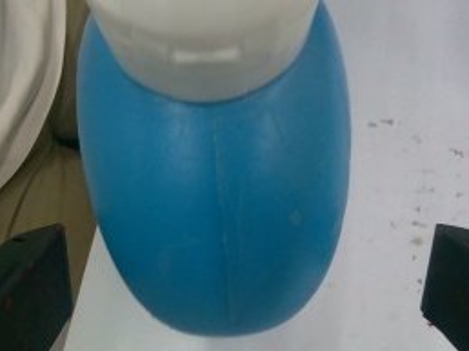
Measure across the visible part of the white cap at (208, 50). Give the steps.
Actual span ~ 2.6 cm
Edge pixels: (113, 50), (299, 50)
Span in the image = 299 - 113 = 186 px
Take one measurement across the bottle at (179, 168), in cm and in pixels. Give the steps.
Actual span ~ 4.7 cm
Edge pixels: (86, 168), (348, 168)
Span in the image = 348 - 86 = 262 px
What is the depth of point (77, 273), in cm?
34.4
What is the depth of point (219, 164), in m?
0.06
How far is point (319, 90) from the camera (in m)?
0.06
